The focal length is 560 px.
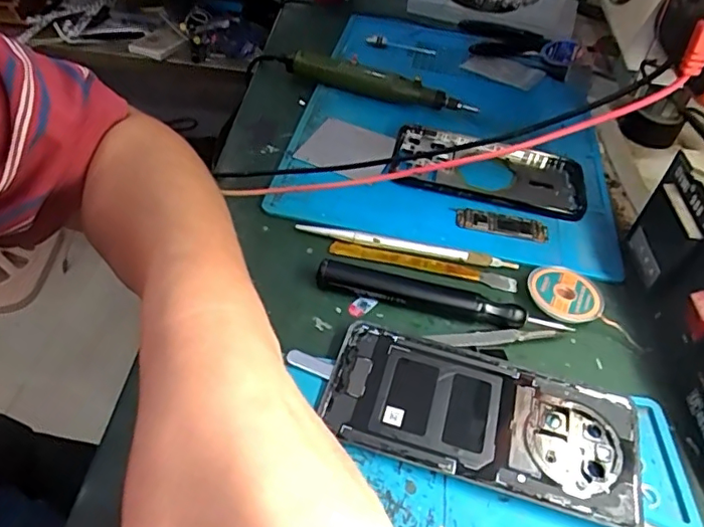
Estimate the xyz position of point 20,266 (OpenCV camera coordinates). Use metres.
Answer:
(-0.741, 0.006, 1.252)

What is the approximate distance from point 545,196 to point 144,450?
1.152ft

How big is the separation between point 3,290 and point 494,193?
1.206 meters

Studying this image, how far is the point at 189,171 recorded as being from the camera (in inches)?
11.89

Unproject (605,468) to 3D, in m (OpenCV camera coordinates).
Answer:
(0.121, 0.097, 0.266)

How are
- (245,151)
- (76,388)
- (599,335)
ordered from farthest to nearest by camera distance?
(76,388) → (245,151) → (599,335)

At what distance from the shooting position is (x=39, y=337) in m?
1.194

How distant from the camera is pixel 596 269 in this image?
14.85 inches

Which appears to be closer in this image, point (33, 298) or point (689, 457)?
point (689, 457)

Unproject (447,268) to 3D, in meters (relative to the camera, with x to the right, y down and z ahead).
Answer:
(0.062, 0.003, 0.362)

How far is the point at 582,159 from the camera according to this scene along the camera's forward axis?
46.5 cm

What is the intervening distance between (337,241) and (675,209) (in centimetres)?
20.0

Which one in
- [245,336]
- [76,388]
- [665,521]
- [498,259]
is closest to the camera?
[245,336]

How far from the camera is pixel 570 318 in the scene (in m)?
0.330

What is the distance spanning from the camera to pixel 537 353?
324mm

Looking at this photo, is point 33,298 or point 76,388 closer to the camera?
point 76,388

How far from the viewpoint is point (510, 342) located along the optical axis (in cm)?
32.3

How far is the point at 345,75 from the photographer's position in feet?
1.634

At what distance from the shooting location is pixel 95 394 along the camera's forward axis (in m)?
1.111

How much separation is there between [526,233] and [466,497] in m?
0.197

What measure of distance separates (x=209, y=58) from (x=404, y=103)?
654 mm

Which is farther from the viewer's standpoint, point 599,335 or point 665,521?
point 599,335

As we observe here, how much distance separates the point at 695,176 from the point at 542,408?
0.156m
